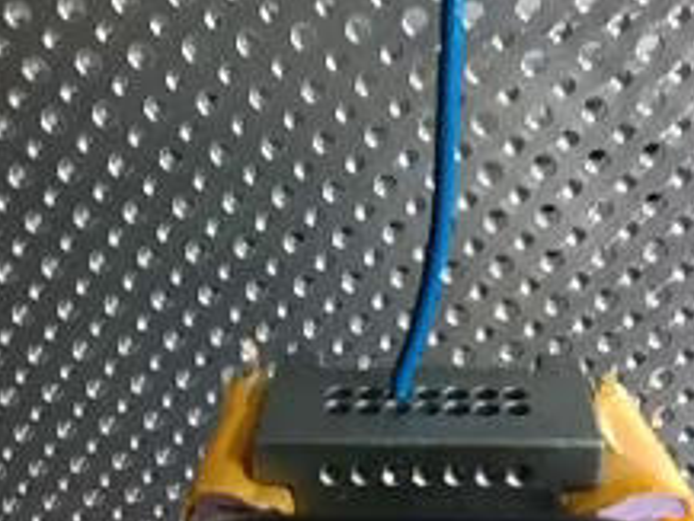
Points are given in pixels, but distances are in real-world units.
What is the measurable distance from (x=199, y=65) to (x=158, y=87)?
18mm

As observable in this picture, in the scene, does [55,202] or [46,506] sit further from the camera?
[46,506]

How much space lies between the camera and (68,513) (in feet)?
1.519

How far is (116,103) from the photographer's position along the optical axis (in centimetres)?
36.6

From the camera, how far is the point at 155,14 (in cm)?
34.9

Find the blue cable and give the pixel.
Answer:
(446, 107)

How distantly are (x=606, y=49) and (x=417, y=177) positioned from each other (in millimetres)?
83

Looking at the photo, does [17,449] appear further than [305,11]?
Yes

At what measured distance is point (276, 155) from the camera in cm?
37.0

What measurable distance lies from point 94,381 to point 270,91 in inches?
6.18

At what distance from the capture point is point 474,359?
15.71 inches

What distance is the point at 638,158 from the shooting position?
1.153 feet

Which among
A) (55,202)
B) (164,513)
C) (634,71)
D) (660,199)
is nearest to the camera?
(634,71)

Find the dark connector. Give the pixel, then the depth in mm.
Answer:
(430,426), 113 mm

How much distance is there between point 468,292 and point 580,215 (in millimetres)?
55

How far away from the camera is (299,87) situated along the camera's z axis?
0.355 metres

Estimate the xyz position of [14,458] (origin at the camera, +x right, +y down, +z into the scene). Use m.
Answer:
(-0.151, 0.091, 0.451)

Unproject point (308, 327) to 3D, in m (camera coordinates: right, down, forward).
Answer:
(-0.016, 0.028, 0.404)

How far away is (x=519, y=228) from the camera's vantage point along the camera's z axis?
1.213 feet
